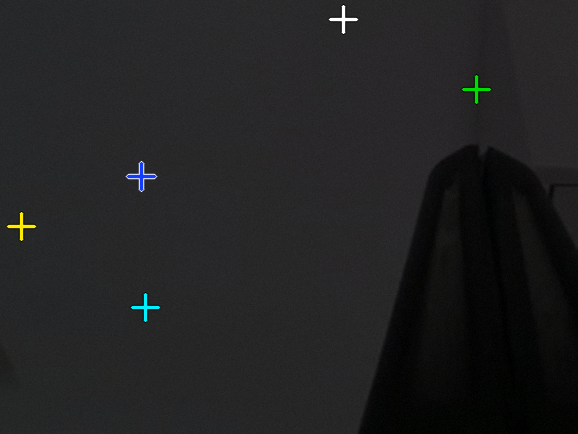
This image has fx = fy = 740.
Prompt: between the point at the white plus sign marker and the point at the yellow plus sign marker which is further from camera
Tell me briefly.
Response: I'd go with the point at the yellow plus sign marker.

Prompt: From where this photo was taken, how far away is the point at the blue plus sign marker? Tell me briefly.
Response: 68.5 centimeters, roughly.

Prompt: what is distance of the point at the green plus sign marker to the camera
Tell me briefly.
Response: Roughly 58.0 centimeters.

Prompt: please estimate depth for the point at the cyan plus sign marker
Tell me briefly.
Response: 80.1 centimeters or so.

